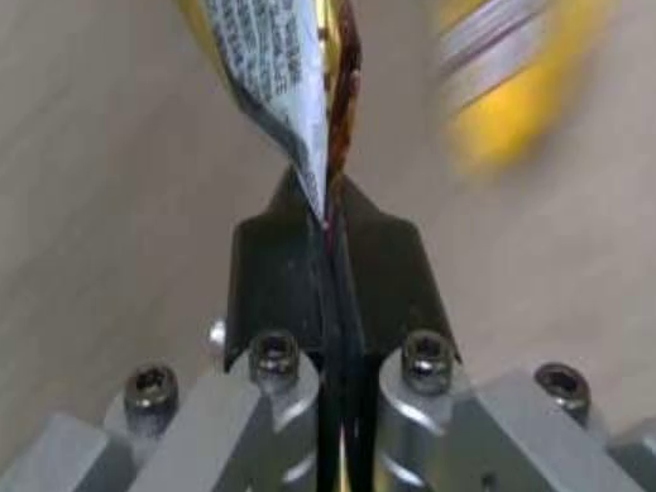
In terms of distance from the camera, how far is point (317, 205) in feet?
0.400

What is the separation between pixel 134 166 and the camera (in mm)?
223

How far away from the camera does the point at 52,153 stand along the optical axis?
216 mm

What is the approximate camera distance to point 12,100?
0.213 m

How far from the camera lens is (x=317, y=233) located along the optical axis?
0.394ft

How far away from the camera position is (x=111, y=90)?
0.222 meters

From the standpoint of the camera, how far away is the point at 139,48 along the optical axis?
0.224 metres

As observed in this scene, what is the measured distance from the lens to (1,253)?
0.692ft

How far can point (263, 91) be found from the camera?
0.122 metres
